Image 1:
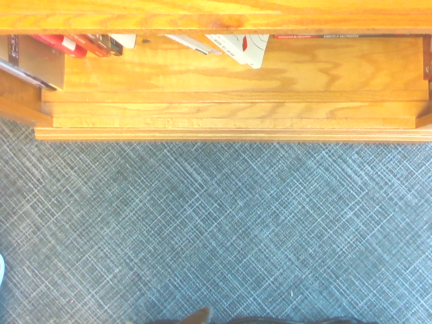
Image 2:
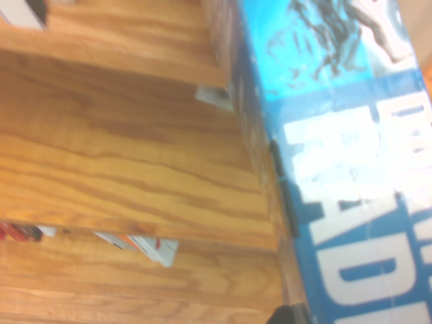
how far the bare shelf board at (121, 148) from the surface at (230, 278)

The real-world distance between the bare shelf board at (121, 148) and the surface at (230, 278) is approximately 434 millimetres.

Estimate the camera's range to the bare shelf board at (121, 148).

From the viewpoint of this photo, the bare shelf board at (121, 148) is 495 millimetres away.

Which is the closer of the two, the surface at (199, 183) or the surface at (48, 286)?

Of the surface at (199, 183) and the surface at (48, 286), the one in front from the camera's view is the surface at (199, 183).

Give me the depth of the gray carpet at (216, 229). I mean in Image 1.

In camera coordinates, the gray carpet at (216, 229) has a depth of 810 millimetres.

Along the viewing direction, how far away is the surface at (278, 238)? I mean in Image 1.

The surface at (278, 238) sits 807 millimetres from the camera.

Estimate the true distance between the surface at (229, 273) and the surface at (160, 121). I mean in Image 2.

distance from the surface at (229, 273) to the surface at (160, 121) is roughly 425 millimetres

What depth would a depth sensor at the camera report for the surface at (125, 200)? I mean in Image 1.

In camera coordinates, the surface at (125, 200) has a depth of 818 millimetres.

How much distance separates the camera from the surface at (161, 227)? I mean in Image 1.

From the lens, the surface at (161, 227) is about 813 millimetres away.

